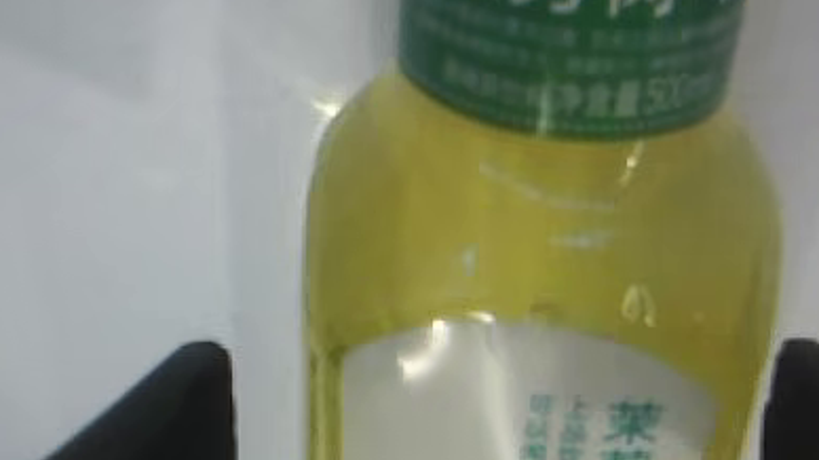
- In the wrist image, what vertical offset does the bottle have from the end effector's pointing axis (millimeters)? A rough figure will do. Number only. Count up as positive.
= 25
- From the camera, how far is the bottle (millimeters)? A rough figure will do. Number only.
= 112
